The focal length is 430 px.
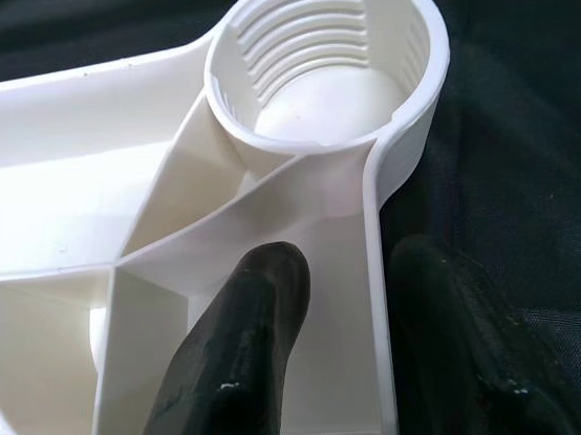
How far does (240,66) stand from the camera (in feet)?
0.41

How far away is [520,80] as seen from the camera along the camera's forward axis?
130 millimetres

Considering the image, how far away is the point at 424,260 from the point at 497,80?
8.5 cm

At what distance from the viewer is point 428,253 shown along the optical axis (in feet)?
0.27

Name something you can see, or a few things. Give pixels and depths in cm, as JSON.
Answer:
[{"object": "threaded corner socket", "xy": [325, 60], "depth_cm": 14.1}]

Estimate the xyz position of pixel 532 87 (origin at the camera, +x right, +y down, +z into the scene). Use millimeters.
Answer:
(76, -41, 129)

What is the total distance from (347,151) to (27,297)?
0.328 feet

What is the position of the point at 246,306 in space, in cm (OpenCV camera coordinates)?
(-0.7, 1.4, 6.7)

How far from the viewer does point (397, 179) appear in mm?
118

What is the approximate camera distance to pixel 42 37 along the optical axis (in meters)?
0.20

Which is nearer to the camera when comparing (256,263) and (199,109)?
(256,263)

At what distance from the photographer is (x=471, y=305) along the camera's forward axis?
64 millimetres

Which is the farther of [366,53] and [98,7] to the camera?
[98,7]

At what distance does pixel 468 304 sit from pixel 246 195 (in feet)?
0.19

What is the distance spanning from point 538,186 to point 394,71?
2.17 inches

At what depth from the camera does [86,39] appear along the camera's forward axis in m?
0.19

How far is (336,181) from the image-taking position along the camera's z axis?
0.11 m
